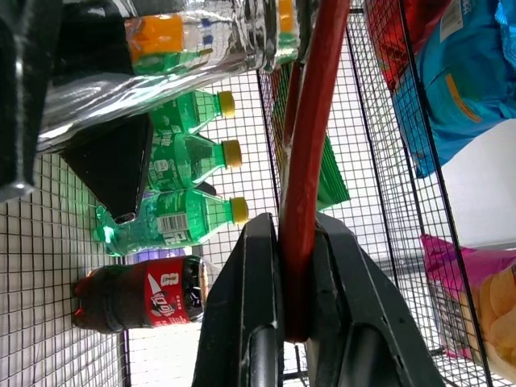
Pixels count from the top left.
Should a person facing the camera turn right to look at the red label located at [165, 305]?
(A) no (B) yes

(B) yes

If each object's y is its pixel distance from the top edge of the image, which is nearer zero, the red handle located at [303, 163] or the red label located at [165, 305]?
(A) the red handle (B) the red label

(A) the red handle

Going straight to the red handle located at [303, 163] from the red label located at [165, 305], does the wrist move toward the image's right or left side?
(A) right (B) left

(A) right

